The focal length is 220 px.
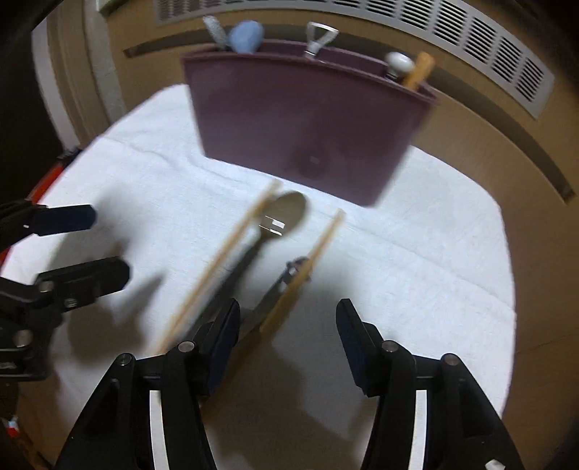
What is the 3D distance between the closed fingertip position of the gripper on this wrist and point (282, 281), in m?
0.017

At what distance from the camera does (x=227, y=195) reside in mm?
171

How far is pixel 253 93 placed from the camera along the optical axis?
12.4cm

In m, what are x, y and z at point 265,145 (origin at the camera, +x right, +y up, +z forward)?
(-0.018, 0.076, 0.161)

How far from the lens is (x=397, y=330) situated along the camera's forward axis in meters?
0.126

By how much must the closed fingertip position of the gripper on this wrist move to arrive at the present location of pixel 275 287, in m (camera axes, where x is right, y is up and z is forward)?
(-0.009, 0.010, 0.007)

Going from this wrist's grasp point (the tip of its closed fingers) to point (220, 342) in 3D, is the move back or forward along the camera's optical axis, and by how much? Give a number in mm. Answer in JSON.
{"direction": "back", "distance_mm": 52}

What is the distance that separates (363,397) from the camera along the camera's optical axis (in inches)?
4.09

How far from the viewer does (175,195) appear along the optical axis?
16.8cm

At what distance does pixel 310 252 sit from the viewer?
0.150 m

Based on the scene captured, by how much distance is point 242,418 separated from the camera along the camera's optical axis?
0.094 metres

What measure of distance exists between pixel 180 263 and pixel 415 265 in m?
0.171

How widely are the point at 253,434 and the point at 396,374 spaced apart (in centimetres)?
9.0

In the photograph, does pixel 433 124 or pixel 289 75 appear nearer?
pixel 289 75

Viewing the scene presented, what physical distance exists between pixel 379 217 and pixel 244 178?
0.117 meters

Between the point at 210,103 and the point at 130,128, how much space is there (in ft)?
0.645

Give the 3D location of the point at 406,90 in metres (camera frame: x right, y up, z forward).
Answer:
(0.064, 0.084, 0.087)

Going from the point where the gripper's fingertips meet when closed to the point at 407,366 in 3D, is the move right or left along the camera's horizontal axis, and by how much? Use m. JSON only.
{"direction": "right", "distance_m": 0.039}

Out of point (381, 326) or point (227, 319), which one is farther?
point (381, 326)

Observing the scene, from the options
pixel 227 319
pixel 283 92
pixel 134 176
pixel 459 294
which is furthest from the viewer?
pixel 134 176

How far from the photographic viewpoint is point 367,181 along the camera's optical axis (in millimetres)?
152

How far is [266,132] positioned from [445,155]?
9.22 inches

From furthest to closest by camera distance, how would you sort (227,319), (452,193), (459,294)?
(452,193) > (459,294) > (227,319)

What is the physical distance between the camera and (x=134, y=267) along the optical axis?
13.4 centimetres

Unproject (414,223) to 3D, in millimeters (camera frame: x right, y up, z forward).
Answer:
(109, 18, 171)

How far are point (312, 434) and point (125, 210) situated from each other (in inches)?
8.67

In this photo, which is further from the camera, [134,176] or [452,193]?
[452,193]
